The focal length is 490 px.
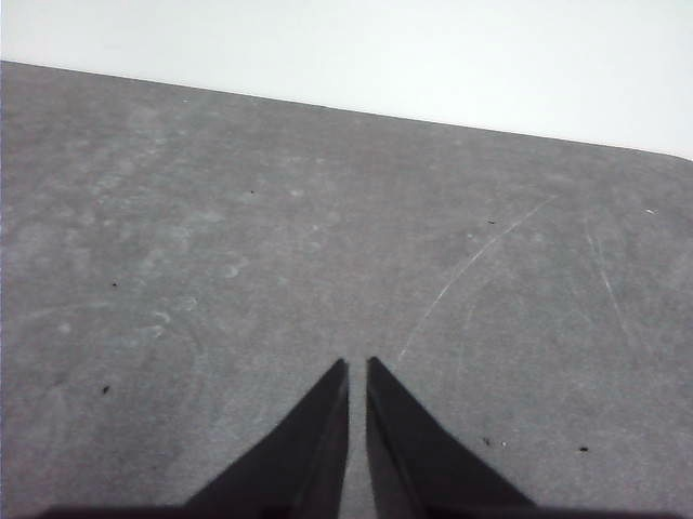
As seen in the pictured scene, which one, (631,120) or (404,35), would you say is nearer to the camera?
(404,35)

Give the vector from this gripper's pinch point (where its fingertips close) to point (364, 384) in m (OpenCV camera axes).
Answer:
(0.004, 0.042, 0.154)

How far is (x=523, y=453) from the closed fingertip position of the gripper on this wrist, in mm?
172

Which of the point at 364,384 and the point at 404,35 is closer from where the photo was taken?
the point at 364,384

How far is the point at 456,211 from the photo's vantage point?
474mm

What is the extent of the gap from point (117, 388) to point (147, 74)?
52.9 cm

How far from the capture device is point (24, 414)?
229 mm

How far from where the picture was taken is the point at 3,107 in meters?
0.530

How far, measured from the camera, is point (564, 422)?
0.901 ft

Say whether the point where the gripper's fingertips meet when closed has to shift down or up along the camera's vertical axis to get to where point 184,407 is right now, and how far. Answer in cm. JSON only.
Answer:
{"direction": "down", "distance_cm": 4.6}

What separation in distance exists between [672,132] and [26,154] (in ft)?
2.513

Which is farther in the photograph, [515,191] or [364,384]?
[515,191]

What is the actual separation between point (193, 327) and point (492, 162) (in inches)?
17.15

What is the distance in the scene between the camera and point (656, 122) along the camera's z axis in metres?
0.658

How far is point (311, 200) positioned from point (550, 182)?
0.296m

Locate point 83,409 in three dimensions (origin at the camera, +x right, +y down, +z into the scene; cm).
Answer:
(-13.1, 7.3, 23.7)

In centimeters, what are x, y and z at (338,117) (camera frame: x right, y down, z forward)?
(-2.3, -19.2, 66.4)

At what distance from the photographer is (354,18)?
601mm

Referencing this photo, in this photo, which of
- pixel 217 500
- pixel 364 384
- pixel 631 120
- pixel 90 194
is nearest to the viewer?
pixel 217 500

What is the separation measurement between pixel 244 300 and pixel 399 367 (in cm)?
11.1

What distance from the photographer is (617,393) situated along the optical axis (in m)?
0.299

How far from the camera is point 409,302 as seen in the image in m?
0.344

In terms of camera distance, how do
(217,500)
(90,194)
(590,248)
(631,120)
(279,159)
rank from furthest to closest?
1. (631,120)
2. (279,159)
3. (590,248)
4. (90,194)
5. (217,500)

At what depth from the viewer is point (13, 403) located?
0.764 ft

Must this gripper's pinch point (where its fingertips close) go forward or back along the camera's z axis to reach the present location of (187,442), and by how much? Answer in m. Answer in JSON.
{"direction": "forward", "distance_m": 0.108}

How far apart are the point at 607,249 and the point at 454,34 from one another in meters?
0.331

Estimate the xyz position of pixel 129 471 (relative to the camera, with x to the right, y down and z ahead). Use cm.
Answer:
(-9.9, 9.4, 21.5)
